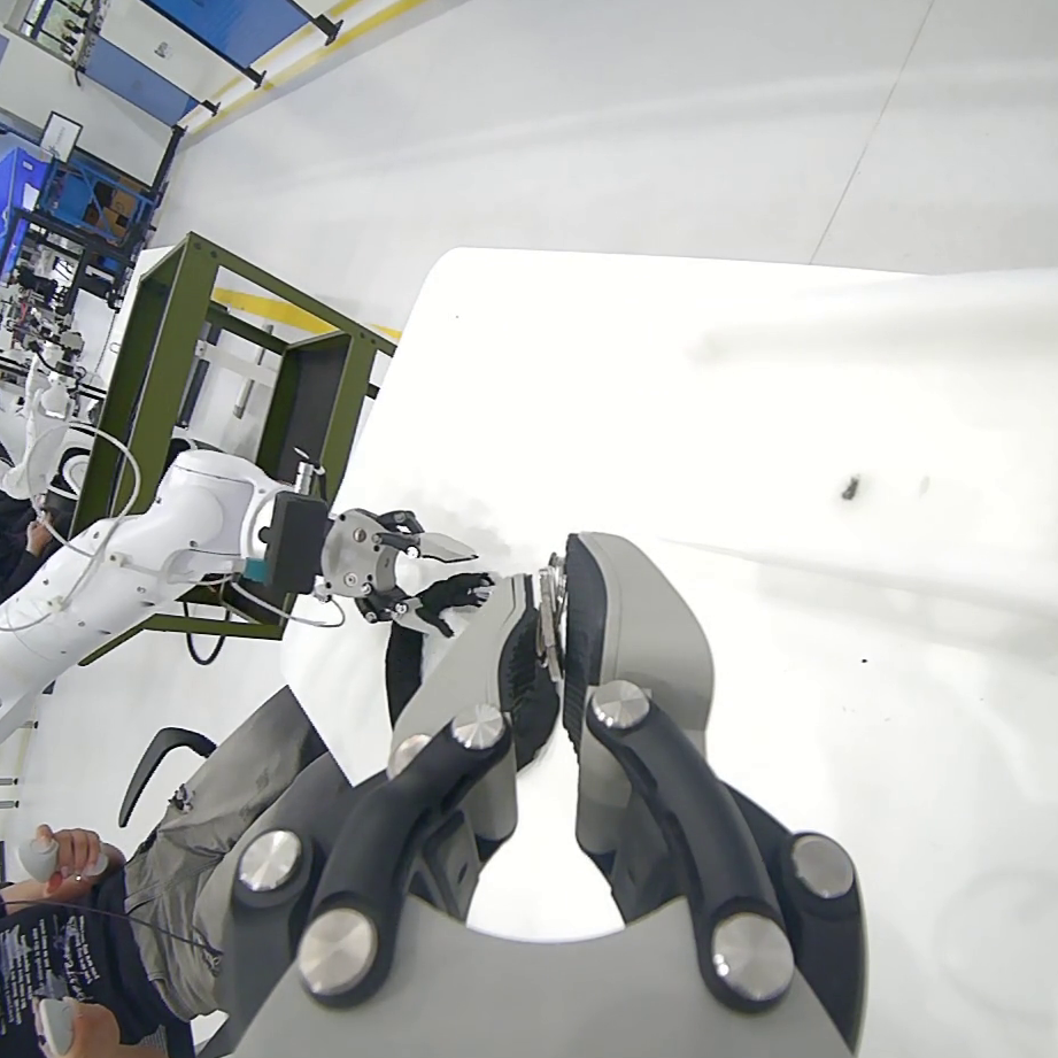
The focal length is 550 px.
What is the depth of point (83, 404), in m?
1.823
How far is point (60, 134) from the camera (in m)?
4.816
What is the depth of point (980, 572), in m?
0.243
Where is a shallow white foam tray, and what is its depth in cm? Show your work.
Pixel: (986, 409)
Endpoints: (882, 583), (938, 278)
Apparent size = √((938 - 882)² + (583 - 278)²) = 310 px
Physical size ≈ 16.3 cm
Depth = focal length · physical size / apparent size = 550 · 16.3 / 310 = 28.9 cm
